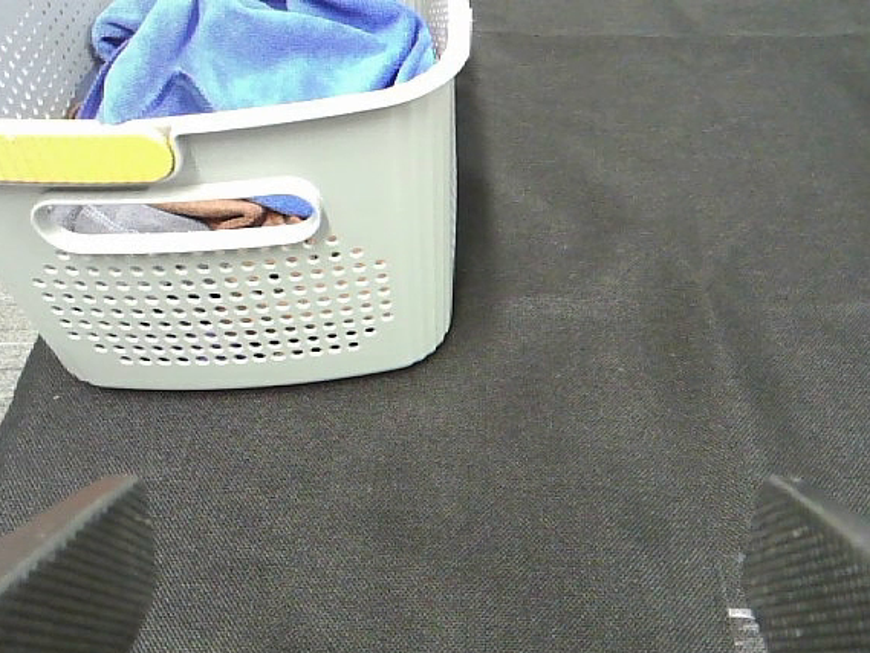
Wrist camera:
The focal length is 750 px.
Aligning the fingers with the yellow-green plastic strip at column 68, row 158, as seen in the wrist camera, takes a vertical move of 1.3 in up.
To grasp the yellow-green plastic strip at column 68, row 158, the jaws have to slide left.
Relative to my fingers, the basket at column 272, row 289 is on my left.
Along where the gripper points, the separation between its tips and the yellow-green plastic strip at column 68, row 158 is 7.7 in.
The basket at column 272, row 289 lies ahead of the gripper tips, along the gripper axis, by 9.9 in.
